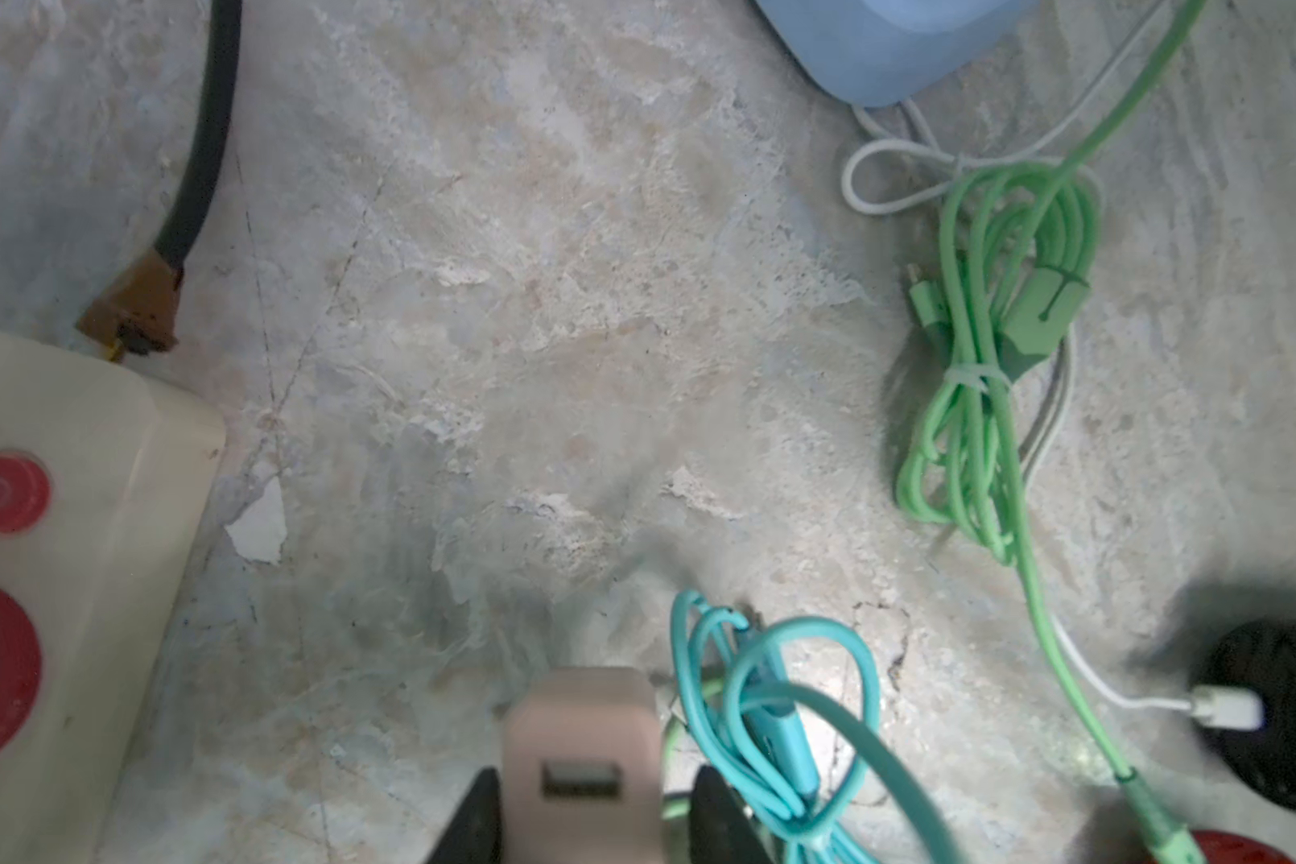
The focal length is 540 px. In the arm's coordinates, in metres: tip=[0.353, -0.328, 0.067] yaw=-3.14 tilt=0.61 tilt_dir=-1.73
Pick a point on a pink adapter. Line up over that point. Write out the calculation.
Pink adapter: at (578, 729)
Spot straight below the gripper: (597, 784)
Gap right in the image ≈ -0.005 m
Gap up in the image ≈ 0.014 m
Image right, in the arm's axes = (cos(yaw), sin(yaw)) = (cos(-3.14), sin(-3.14)) = (-1.000, -0.002)
Image up, in the arm's axes = (-sin(yaw), cos(yaw)) = (0.002, -1.000)
Move = gap right × image right + gap up × image up = -0.005 × (-1.000, -0.002) + 0.014 × (0.002, -1.000) = (0.005, -0.014) m
Target = tip + move = (0.353, -0.328) + (0.005, -0.014) = (0.358, -0.342) m
Length of the move = √(0.005² + (-0.014)²) = 0.015 m
Already lined up (within 0.02 m)? 0.015 < 0.02, so yes
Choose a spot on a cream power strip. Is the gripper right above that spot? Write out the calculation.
Cream power strip: at (1, 569)
Spot straight below the gripper: (597, 784)
Gap right in the image ≈ -0.121 m
Gap up in the image ≈ 0.034 m
Image right, in the arm's axes = (cos(yaw), sin(yaw)) = (cos(-3.14), sin(-3.14)) = (-1.000, -0.002)
Image up, in the arm's axes = (-sin(yaw), cos(yaw)) = (0.002, -1.000)
Move = gap right × image right + gap up × image up = -0.121 × (-1.000, -0.002) + 0.034 × (0.002, -1.000) = (0.121, -0.034) m
Target = tip + move = (0.353, -0.328) + (0.121, -0.034) = (0.474, -0.362) m
Length of the move = √(0.121² + (-0.034)²) = 0.126 m
Lined up (within 0.02 m)? 0.126 ≥ 0.02, so no
